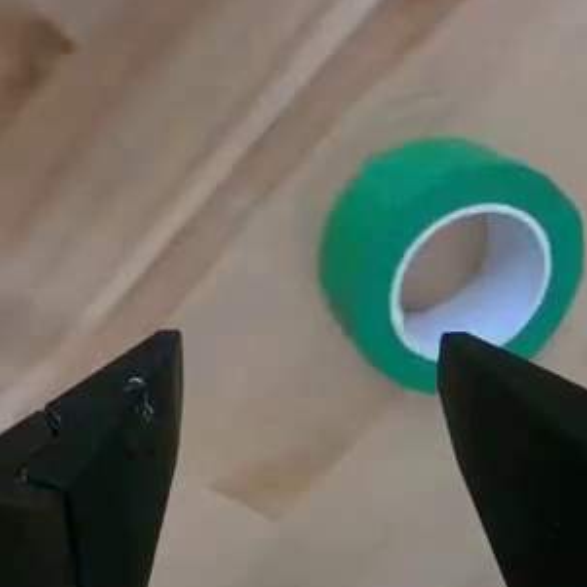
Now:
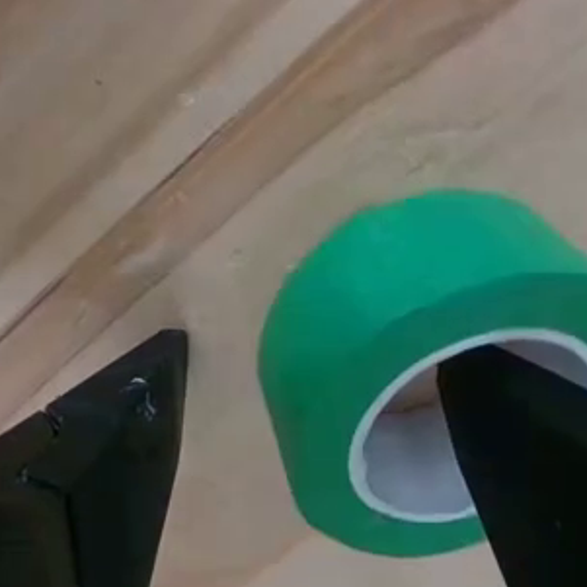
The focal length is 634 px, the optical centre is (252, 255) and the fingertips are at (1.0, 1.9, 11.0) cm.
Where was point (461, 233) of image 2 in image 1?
[436, 155]
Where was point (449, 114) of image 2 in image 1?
[420, 88]
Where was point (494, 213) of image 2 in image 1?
[457, 145]
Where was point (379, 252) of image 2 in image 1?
[388, 174]
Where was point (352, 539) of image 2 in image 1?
[405, 379]
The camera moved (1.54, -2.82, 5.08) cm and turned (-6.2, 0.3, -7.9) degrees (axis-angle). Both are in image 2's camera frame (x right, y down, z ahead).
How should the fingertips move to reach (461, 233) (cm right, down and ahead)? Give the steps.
In image 1: (436, 155)
Lens distortion: small
With the camera's turn undone = (436, 155) rotated by (6.2, -0.3, 7.9) degrees = (453, 110)
Disparity in y = 110 - 233 = -123 px
Pixels from centre = 110 - 255 = -145 px
Depth = (focal length * move down - pixels from centre * move ahead) / disparity = (634 * (-2.82) - (-145) * 5.08) / (-123) = (-1787.88 - (-736.6)) / (-123) = -1051.28 / (-123) = 8.5 cm
Right of the camera = (x - centre x) * depth / focal length = (461 - 252) * 8.5 / 634 = 2.8 cm
Down from the camera = (y - centre y) * depth / focal length = (233 - 255) * 8.5 / 634 = -0.3 cm
Offset = (right, down, depth) - fingertips = (2.8, -0.3, 8.5) - (1.0, 1.9, 11.0) = (1.8, -2.2, -2.5) cm
Would closing now pinch that exact spot? no
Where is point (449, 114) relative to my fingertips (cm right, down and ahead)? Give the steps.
In image 1: (420, 88)
Lens distortion: small
With the camera's turn undone = (420, 88) rotated by (6.2, -0.3, 7.9) degrees = (449, 38)
Disparity in y = 38 - 114 = -76 px
Pixels from centre = 38 - 255 = -217 px
Depth = (focal length * move down - pixels from centre * move ahead) / disparity = (634 * (-2.82) - (-217) * 5.08) / (-76) = (-1787.88 - (-1102.36)) / (-76) = -685.52 / (-76) = 9.0 cm
Right of the camera = (x - centre x) * depth / focal length = (449 - 252) * 9.0 / 634 = 2.8 cm
Down from the camera = (y - centre y) * depth / focal length = (114 - 255) * 9.0 / 634 = -2.0 cm
Offset = (right, down, depth) - fingertips = (2.8, -2.0, 9.0) - (1.0, 1.9, 11.0) = (1.8, -3.9, -2.0) cm
Would closing now pinch that exact spot? no
